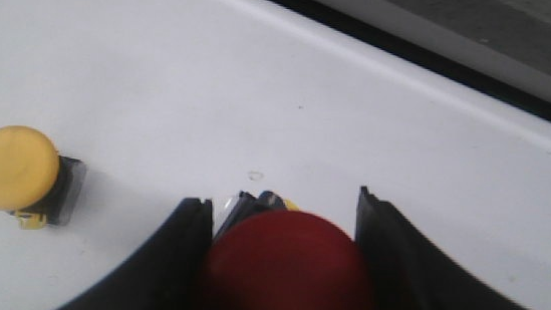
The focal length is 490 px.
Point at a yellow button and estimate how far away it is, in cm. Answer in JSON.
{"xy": [12, 167], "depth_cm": 21.4}
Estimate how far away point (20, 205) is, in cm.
21.4
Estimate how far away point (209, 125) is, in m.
0.309
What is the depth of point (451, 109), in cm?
34.2
